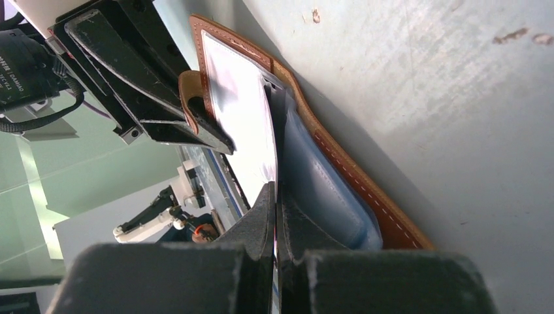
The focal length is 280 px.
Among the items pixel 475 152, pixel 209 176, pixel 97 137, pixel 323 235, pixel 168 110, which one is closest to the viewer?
pixel 475 152

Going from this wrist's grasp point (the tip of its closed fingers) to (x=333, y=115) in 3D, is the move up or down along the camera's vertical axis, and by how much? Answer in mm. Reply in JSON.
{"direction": "up", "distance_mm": 32}

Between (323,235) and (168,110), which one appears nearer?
(323,235)

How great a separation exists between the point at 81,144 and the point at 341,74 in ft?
5.91

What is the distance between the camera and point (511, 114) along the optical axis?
0.05 meters

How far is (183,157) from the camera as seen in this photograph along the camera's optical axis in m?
0.94

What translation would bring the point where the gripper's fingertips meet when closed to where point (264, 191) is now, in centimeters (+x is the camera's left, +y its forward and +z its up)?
(0.5, -2.0, 0.1)

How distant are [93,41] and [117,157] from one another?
5.731 ft

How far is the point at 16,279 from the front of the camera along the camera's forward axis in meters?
2.16

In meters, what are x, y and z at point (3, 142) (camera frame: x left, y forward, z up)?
(1.333, 1.349, 0.072)

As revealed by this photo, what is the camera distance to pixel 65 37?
169 mm

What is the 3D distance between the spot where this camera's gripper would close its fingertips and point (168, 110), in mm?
111

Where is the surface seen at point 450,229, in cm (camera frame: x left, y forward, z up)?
(-4.6, 7.5, -1.9)

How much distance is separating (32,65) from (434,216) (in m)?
0.29

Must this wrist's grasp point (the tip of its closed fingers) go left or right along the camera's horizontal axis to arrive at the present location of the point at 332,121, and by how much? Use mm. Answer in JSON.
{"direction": "right", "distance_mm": 21}

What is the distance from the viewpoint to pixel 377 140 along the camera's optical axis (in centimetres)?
8.7

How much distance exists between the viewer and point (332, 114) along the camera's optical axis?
0.10m

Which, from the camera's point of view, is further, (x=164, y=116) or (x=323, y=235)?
(x=164, y=116)

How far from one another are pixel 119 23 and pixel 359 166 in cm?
18.3

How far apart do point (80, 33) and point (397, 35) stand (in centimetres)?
17.9

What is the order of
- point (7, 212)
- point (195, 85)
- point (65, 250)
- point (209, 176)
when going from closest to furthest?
point (195, 85), point (209, 176), point (7, 212), point (65, 250)

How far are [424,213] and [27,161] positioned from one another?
1.95 metres

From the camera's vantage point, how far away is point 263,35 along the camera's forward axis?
12.8 centimetres

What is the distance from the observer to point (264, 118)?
0.14 m

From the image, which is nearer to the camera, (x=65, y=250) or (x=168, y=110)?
(x=168, y=110)

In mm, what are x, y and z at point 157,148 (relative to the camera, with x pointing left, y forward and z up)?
(769, 1765, 57)

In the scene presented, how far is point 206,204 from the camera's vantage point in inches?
45.00
